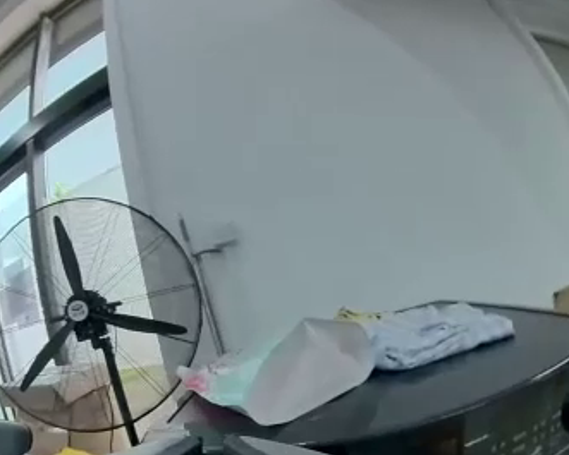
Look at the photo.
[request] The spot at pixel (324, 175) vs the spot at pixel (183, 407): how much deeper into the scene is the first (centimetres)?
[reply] 72.9 cm
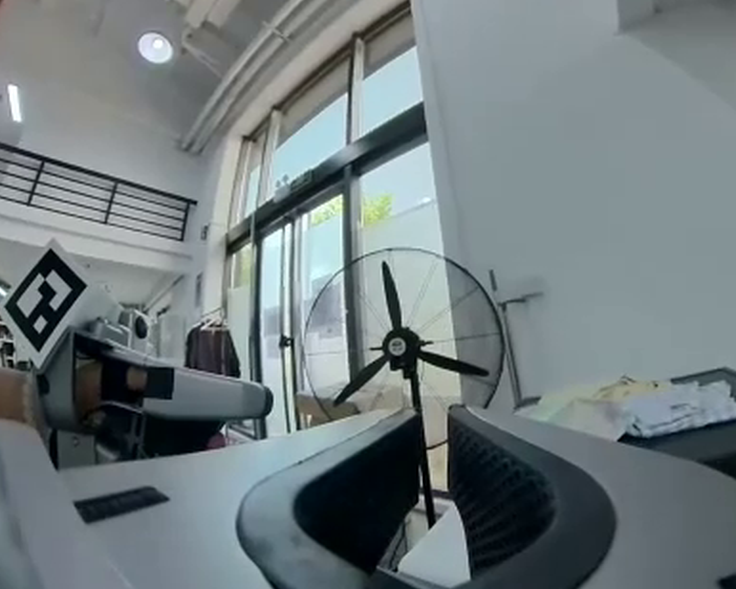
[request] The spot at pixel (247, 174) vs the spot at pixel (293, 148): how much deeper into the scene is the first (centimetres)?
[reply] 86.9 cm
